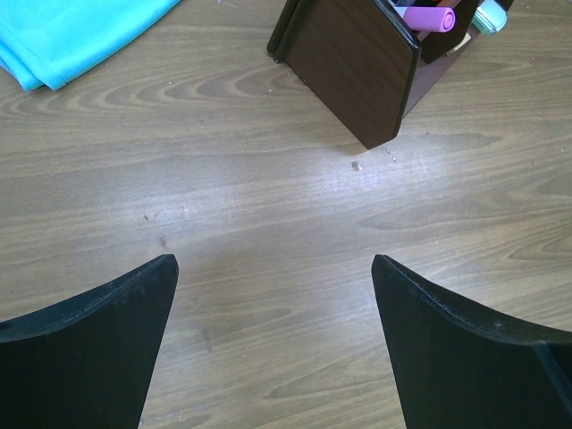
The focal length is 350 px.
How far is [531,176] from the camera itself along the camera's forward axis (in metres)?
0.387

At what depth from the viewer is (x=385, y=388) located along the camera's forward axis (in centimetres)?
34.0

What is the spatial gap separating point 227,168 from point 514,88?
332mm

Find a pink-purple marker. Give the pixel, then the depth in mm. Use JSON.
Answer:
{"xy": [429, 18], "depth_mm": 200}

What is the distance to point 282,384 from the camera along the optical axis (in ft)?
1.048

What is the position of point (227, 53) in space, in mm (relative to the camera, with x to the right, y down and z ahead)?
(-57, -153, 322)

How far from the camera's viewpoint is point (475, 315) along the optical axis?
0.082 metres

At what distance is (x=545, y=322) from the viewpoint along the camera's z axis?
1.255 feet

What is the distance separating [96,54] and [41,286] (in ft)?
0.644

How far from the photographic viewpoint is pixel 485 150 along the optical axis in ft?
1.235

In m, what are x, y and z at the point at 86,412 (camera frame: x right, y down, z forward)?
(-0.049, 0.047, 0.084)

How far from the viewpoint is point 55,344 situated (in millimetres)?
73

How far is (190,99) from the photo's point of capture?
0.314 m

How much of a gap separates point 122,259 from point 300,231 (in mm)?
158

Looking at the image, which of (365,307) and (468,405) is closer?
(468,405)

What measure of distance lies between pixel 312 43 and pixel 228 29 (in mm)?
95

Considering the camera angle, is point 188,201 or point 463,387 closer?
point 463,387

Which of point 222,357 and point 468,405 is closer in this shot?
point 468,405
